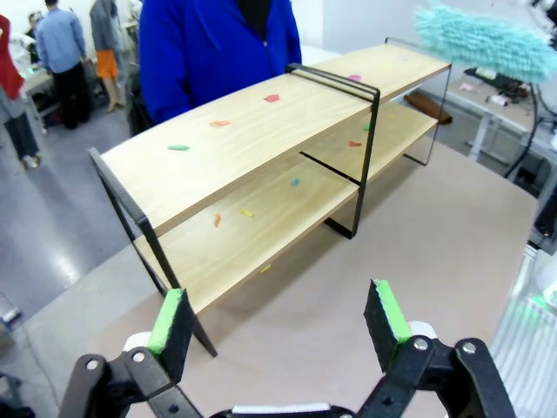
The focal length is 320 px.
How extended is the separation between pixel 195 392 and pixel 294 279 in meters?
0.304

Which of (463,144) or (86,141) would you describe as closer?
(463,144)

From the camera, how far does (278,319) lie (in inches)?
23.13

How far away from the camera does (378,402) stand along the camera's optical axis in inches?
2.75

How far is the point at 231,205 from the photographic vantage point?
23.05 inches

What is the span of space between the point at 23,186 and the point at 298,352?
2.998 m

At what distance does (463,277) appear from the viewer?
2.050 ft

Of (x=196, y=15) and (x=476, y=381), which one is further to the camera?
(x=196, y=15)

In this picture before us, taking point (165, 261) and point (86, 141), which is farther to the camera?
point (86, 141)

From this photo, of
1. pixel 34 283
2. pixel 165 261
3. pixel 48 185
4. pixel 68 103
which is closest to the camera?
pixel 165 261

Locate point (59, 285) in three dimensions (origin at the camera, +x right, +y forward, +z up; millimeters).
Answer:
(-1307, 1538, -428)

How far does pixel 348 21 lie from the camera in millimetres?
2774

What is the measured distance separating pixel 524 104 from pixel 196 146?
7.158 ft

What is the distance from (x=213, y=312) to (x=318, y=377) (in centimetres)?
24.1

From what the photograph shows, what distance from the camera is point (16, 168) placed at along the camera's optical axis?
2.474m

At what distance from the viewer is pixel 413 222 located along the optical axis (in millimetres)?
747

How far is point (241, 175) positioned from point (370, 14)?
328.8 cm

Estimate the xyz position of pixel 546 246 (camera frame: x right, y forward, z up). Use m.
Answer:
(1.580, 1.365, -0.190)

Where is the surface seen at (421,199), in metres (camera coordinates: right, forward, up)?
(0.393, 0.806, 0.038)

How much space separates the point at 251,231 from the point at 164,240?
6.06 inches

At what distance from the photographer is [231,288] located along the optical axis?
0.466 metres

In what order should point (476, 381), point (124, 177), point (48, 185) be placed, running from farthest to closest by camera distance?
point (48, 185), point (124, 177), point (476, 381)

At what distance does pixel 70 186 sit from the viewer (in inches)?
86.11
